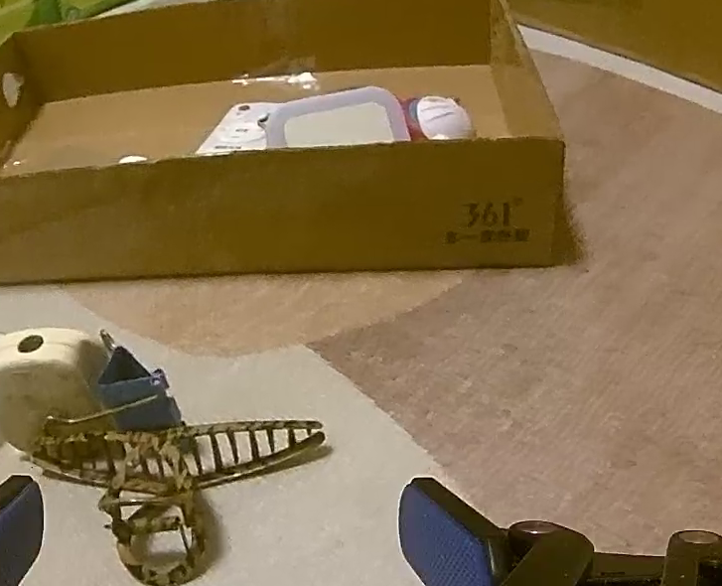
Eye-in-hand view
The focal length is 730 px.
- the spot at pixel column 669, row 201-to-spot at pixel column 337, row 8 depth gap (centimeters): 10
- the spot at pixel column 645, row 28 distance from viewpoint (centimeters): 47
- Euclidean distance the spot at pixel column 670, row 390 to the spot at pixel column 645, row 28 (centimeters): 30
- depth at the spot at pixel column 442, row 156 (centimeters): 30
